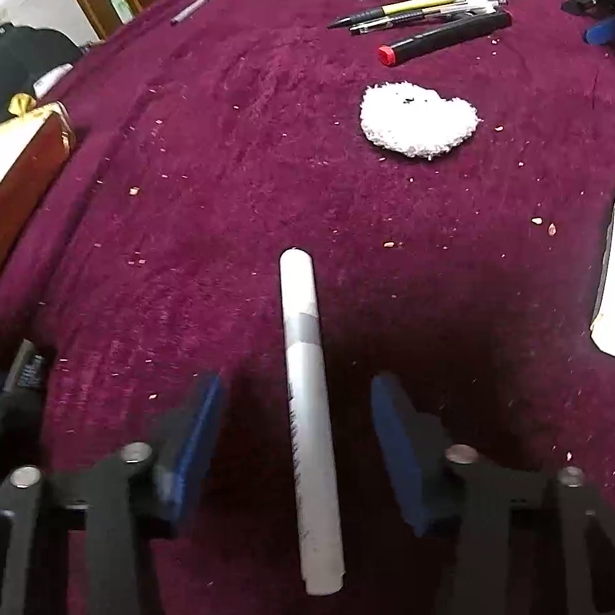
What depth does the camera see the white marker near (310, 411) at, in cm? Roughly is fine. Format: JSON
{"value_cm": 12}

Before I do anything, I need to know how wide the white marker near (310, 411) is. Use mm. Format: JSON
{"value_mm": 13}

